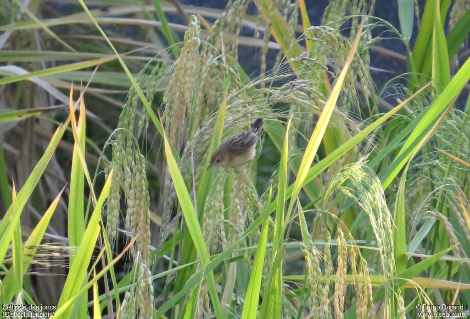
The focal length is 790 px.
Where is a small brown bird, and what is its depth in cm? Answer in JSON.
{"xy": [237, 149], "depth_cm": 117.5}
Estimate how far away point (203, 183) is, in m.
0.999
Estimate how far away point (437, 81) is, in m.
1.053
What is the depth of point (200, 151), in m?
0.936
